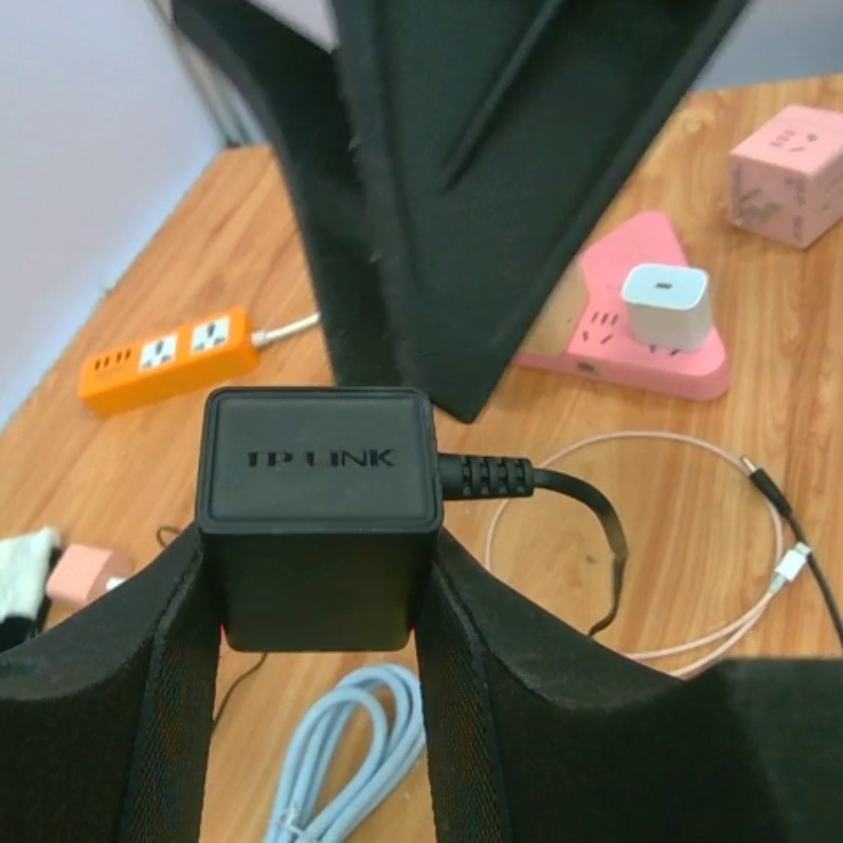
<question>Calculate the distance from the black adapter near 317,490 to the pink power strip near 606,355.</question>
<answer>40.1 cm.</answer>
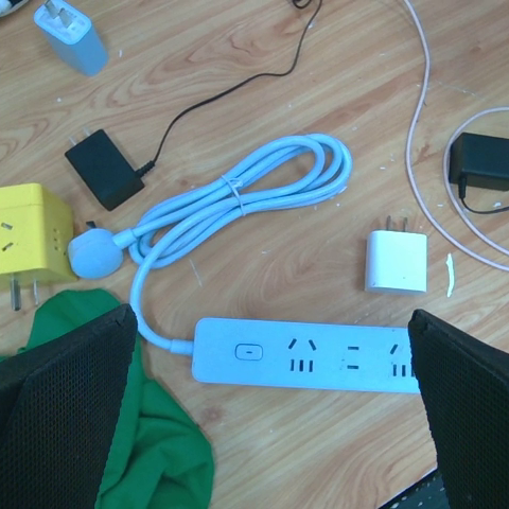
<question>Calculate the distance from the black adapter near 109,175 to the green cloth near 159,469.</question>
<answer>20.5 cm.</answer>
